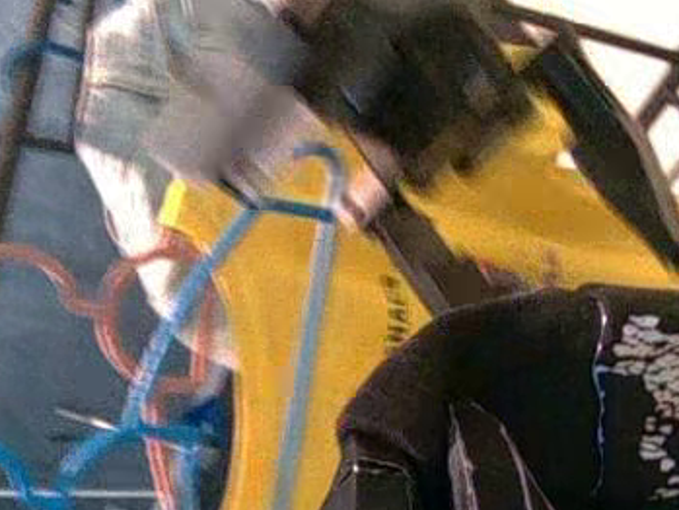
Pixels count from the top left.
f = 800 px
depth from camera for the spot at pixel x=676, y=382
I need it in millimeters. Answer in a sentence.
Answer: Looking through the camera, the spot at pixel x=676, y=382 is about 112 millimeters away.
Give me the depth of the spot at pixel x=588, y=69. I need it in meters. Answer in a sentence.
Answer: Along the camera's viewing axis, the spot at pixel x=588, y=69 is 0.225 meters out.
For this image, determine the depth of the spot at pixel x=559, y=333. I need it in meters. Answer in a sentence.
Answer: The depth of the spot at pixel x=559, y=333 is 0.111 meters.
